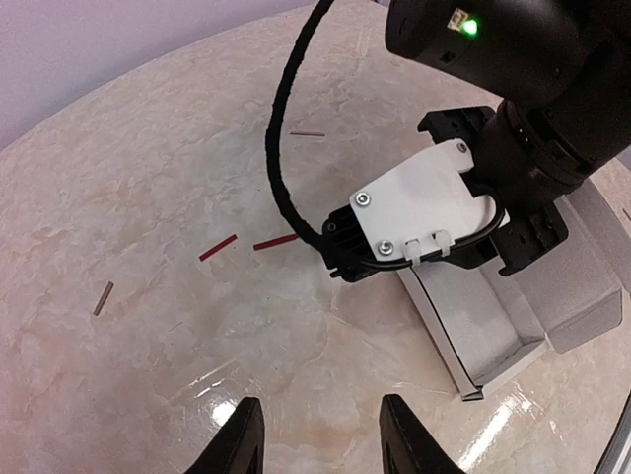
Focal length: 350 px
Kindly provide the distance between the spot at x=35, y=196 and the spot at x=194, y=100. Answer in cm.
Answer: 21.5
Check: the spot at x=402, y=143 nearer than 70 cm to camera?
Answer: Yep
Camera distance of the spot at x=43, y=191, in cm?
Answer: 29.4
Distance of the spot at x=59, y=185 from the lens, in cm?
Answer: 29.8
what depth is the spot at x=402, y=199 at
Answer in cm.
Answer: 16.2
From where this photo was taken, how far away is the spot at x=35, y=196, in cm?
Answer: 29.0
